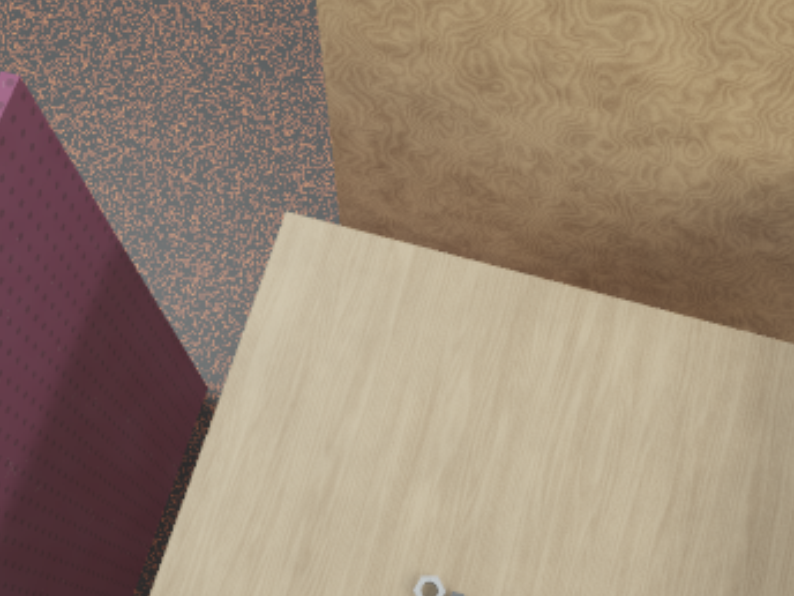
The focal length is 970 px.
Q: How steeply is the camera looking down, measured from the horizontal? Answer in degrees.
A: 68°
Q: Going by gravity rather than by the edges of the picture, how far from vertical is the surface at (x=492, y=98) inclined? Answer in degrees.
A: 0°
